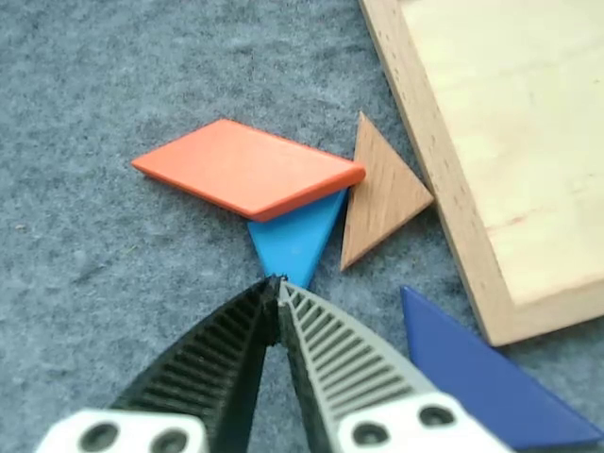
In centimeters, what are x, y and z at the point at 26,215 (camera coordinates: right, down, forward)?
(-9.5, -0.3, 14.8)

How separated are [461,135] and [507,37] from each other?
1.25 inches

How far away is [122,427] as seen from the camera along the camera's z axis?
6.9 cm

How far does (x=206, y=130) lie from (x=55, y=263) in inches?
2.77

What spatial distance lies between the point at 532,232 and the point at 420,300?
0.119ft

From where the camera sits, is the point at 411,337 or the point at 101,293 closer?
the point at 411,337

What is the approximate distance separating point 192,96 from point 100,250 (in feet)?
0.20

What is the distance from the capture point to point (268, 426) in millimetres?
131

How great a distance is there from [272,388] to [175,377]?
0.05 meters

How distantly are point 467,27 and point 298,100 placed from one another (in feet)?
0.18

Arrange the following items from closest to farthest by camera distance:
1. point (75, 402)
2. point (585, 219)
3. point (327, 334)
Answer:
point (327, 334), point (585, 219), point (75, 402)

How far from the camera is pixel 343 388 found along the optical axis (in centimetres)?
8.1

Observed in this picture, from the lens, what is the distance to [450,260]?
12.6 centimetres

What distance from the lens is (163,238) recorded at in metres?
0.14

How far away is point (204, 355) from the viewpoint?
9.1 cm

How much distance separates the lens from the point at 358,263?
0.13 meters

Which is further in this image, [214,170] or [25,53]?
[25,53]

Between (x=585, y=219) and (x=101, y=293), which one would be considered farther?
(x=101, y=293)

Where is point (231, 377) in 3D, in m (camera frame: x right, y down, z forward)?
(-0.014, 0.031, 0.086)

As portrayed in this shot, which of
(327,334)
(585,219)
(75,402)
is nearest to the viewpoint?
(327,334)

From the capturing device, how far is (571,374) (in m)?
0.12

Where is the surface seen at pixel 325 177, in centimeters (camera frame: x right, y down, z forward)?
(0.6, -1.3, 11.5)

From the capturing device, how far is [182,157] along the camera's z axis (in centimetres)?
12.9
